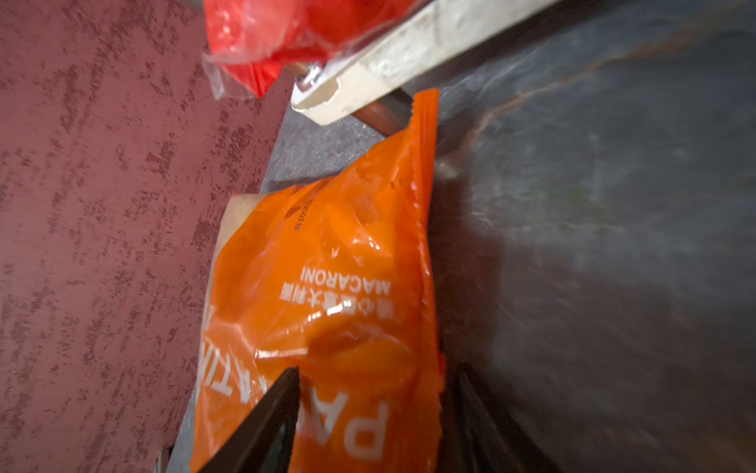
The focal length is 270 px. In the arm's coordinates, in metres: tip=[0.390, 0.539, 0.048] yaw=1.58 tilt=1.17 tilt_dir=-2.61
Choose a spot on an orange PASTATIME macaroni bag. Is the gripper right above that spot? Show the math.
Orange PASTATIME macaroni bag: pixel (321, 289)
Spot straight below the gripper: (370, 381)
Offset right in the image ≈ -0.011 m
Offset up in the image ≈ 0.030 m
Image right, in the arm's axes = (cos(yaw), sin(yaw)) = (cos(1.58), sin(1.58)) = (-0.009, 1.000)
Image up, in the arm's axes = (-sin(yaw), cos(yaw)) = (-1.000, -0.009)
Move = offset right * image right + offset up * image up = -0.011 * (-0.009, 1.000) + 0.030 * (-1.000, -0.009) = (-0.030, -0.011) m
New position = tip + move = (0.390, 0.539) + (-0.030, -0.011) = (0.360, 0.528) m
Length of the move = sqrt((-0.030)^2 + (-0.011)^2) = 0.032 m
Lined up (within 0.02 m)? 0.032 >= 0.02, so no
